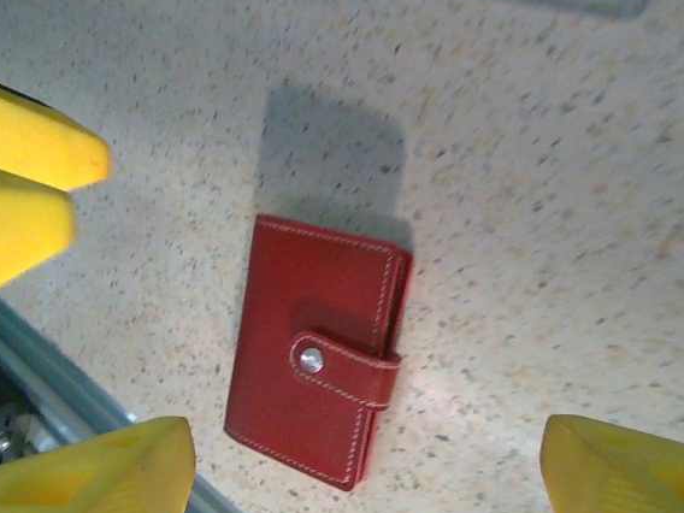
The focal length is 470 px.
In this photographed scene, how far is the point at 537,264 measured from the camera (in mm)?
164

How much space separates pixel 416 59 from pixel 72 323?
11.02 inches

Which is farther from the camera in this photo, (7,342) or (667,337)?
(7,342)

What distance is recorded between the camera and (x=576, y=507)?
0.077 meters

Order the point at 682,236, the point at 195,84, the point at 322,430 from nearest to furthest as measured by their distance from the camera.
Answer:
the point at 682,236
the point at 322,430
the point at 195,84

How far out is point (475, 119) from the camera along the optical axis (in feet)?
0.574

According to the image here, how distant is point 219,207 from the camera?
9.70 inches

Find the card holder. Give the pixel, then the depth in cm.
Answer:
(316, 351), 18.7 cm

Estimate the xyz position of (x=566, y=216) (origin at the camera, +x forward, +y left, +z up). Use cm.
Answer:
(15.9, -7.7, 1.4)

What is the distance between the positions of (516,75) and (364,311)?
103 millimetres

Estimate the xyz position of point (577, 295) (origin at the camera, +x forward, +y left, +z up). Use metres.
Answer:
(0.158, -0.081, -0.013)

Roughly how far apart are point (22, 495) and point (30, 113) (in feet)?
0.541

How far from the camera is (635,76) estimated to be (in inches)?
5.79

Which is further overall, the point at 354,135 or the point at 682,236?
the point at 354,135

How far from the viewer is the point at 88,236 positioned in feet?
1.017

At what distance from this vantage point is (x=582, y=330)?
15.7 cm

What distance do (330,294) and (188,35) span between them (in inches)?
6.63

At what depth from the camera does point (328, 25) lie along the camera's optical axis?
209mm
